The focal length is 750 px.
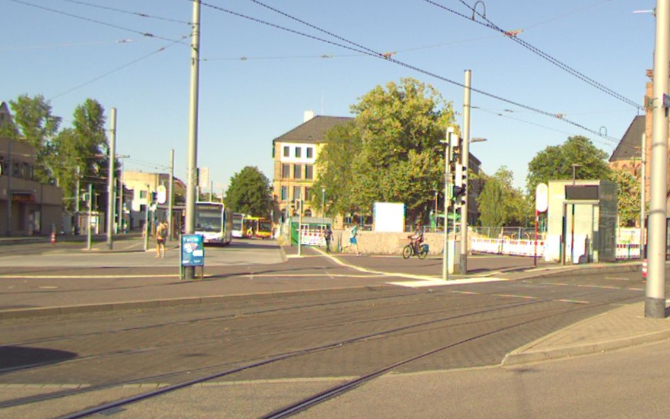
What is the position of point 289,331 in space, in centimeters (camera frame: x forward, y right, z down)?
(1109, -65, 172)

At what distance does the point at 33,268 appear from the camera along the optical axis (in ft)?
76.2

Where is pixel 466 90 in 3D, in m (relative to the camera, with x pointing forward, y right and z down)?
(27.60, 4.93, -4.25)

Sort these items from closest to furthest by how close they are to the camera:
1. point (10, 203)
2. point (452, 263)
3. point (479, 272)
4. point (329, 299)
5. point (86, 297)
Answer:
1. point (86, 297)
2. point (329, 299)
3. point (479, 272)
4. point (452, 263)
5. point (10, 203)

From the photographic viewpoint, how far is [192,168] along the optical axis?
22.1 metres

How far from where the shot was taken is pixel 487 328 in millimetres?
11643

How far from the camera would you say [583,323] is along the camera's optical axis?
440 inches

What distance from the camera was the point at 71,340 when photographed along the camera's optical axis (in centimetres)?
1006

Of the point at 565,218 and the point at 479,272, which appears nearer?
the point at 479,272

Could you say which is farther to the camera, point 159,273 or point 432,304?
point 159,273

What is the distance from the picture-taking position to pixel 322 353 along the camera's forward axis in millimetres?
9241

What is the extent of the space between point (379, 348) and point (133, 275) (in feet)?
44.4

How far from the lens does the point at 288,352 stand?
30.2 ft

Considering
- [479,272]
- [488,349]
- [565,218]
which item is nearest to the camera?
[488,349]

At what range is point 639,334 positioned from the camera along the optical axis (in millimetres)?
10501

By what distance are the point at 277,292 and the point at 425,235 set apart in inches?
1217

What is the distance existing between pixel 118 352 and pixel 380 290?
33.0 feet

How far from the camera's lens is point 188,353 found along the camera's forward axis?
360 inches

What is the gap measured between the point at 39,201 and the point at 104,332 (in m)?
67.0

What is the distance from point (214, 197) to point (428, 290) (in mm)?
37751

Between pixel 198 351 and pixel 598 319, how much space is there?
20.7ft

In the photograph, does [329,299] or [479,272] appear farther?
[479,272]

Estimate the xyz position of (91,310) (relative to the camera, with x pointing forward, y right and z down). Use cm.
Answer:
(1340, -414, 167)
